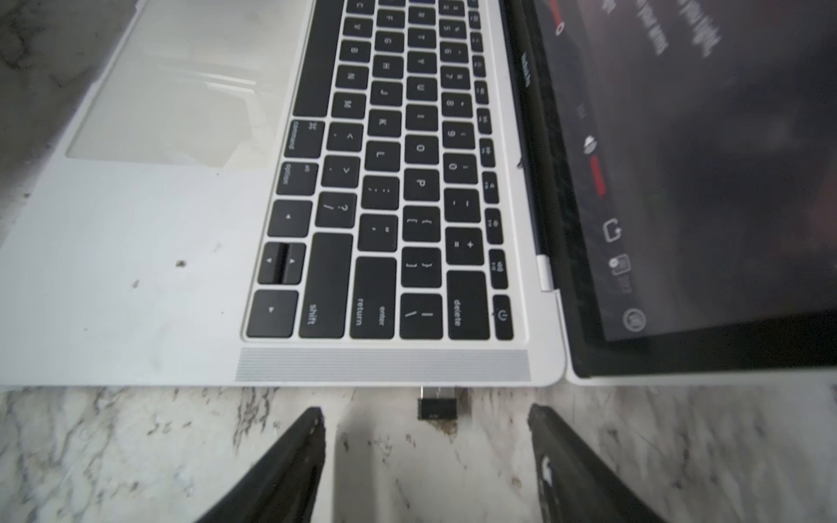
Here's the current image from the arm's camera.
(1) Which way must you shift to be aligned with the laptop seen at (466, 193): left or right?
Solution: right
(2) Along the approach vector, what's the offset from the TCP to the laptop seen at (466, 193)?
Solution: 7.1 centimeters
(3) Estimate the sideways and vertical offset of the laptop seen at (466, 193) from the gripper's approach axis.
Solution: right: 2.0 centimeters, then up: 5.3 centimeters
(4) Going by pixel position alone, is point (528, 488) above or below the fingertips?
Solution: below
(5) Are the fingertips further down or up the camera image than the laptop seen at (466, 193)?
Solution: down
